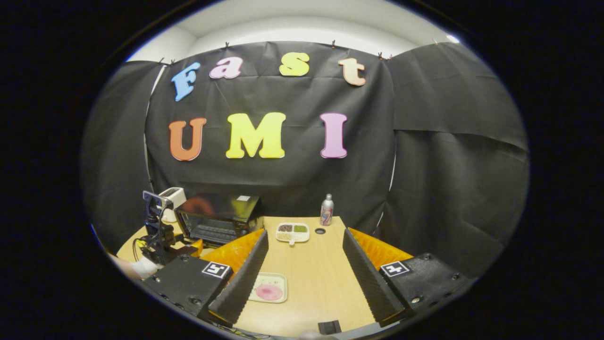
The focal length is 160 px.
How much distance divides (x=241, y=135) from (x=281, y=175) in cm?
35.9

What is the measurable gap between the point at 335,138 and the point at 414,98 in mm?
605

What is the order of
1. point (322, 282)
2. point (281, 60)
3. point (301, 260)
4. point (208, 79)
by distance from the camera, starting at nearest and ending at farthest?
point (322, 282)
point (301, 260)
point (208, 79)
point (281, 60)

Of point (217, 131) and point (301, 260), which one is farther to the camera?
point (217, 131)

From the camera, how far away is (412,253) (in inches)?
22.58

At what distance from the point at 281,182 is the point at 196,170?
1.740ft

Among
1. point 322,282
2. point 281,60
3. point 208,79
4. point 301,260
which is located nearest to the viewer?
point 322,282

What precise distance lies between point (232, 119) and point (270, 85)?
13.38 inches

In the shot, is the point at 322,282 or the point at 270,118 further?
the point at 270,118

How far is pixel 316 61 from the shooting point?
30.38 inches

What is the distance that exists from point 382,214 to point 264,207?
81.3cm

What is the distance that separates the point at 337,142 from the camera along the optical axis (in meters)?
0.85

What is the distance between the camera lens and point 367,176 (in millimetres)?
888

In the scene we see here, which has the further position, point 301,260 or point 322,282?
point 301,260

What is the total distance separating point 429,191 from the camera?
56.5 centimetres

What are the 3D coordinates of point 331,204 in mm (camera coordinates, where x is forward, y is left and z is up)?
(732, -140, -174)

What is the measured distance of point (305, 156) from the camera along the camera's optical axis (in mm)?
858

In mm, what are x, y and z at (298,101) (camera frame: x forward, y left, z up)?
(817, 25, 495)

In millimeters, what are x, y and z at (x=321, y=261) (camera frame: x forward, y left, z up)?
(487, -70, -384)

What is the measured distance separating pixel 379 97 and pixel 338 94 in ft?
0.98

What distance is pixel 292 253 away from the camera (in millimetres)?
534

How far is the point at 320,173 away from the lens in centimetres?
87.6

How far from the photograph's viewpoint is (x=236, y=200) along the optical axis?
0.60 metres
